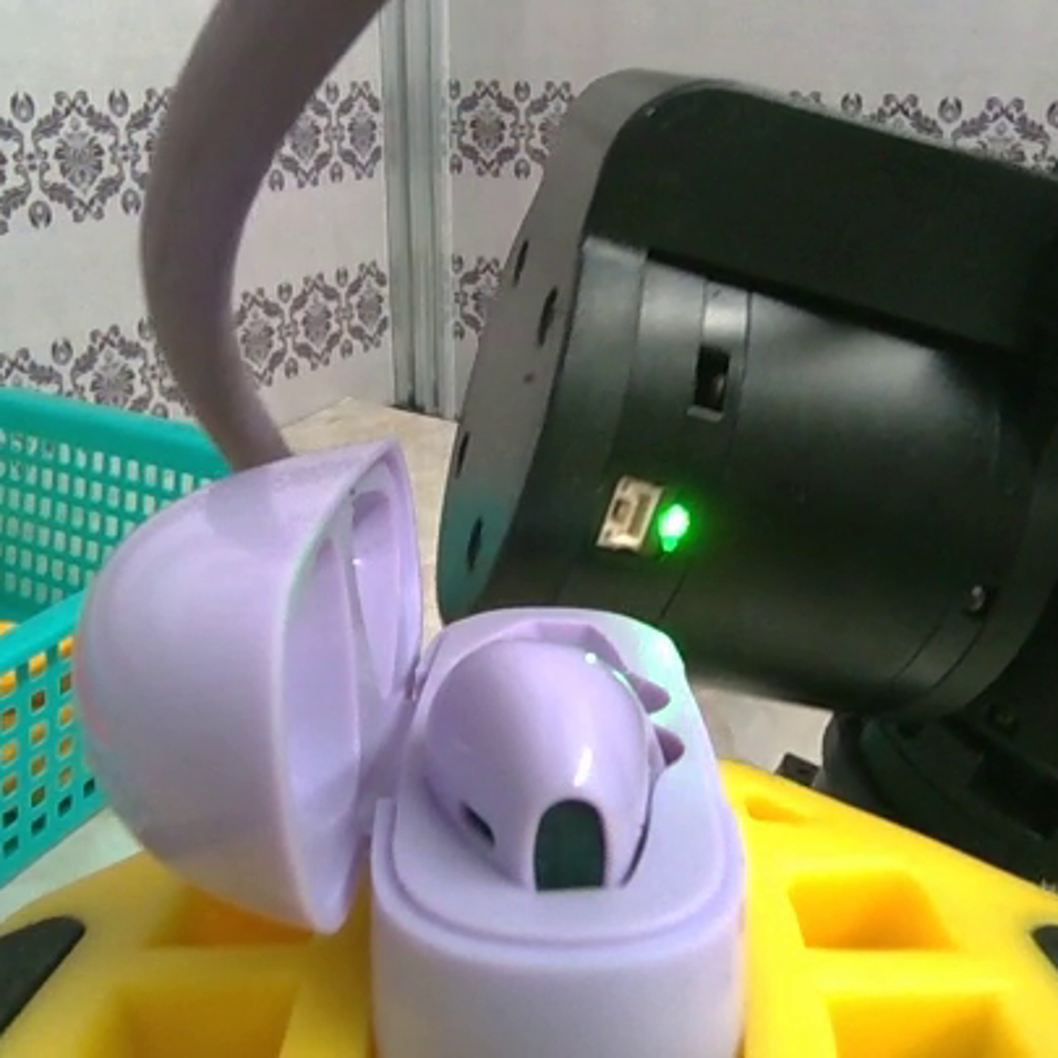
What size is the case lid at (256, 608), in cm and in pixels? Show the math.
Physical size ≈ 2.8 cm
Edges: (196, 881), (290, 458)
Apparent size = √((290 − 196)² + (881 − 458)²) = 433 px
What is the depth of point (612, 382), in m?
0.10
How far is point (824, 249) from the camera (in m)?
0.10
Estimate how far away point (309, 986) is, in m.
0.06
